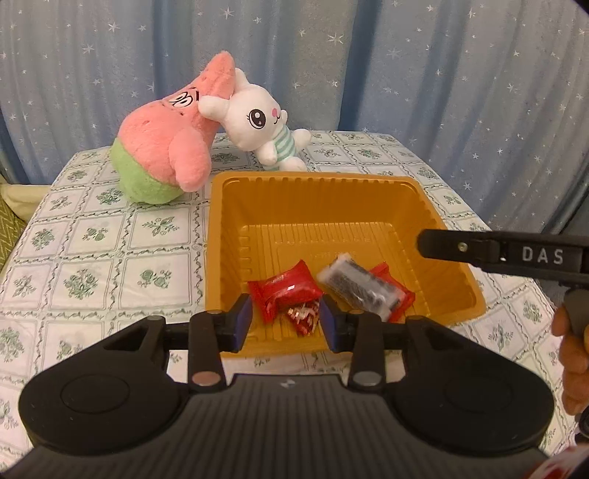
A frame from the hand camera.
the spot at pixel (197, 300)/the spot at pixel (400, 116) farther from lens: the spot at pixel (400, 116)
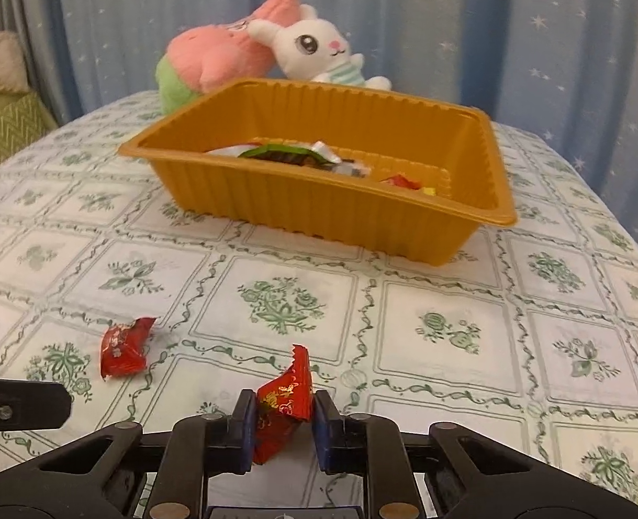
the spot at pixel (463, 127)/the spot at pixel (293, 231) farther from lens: the spot at pixel (463, 127)
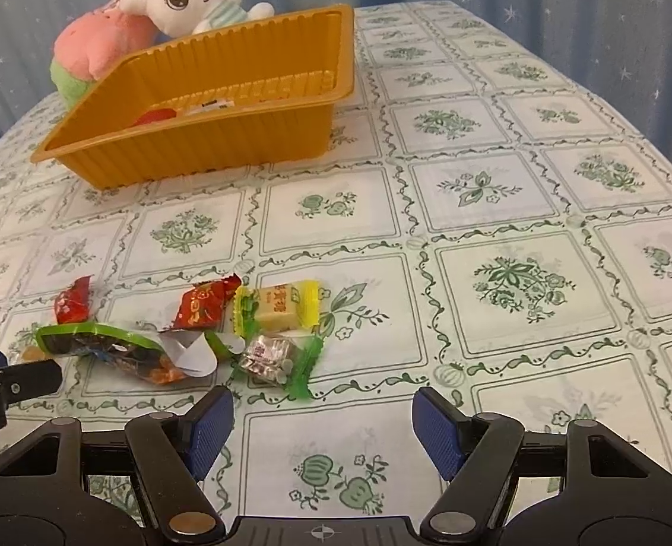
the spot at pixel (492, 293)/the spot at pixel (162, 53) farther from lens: the spot at pixel (162, 53)
